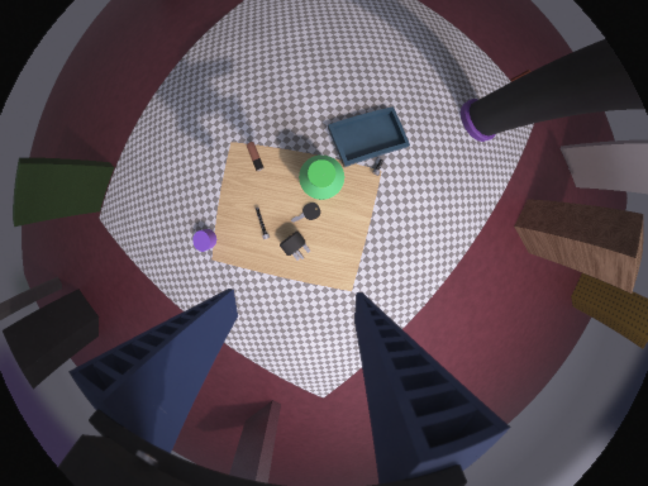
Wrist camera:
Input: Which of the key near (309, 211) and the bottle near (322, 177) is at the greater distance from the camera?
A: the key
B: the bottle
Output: A
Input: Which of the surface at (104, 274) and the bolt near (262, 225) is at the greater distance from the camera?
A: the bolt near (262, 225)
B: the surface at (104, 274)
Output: B
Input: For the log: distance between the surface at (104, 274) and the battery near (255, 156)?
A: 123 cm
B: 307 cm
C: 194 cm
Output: C
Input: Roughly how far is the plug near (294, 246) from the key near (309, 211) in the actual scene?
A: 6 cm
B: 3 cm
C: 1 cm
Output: A
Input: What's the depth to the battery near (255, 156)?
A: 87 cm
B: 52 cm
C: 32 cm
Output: C
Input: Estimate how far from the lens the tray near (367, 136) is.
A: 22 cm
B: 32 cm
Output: B
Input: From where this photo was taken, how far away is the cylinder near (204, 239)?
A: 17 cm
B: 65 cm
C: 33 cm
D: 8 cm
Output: C
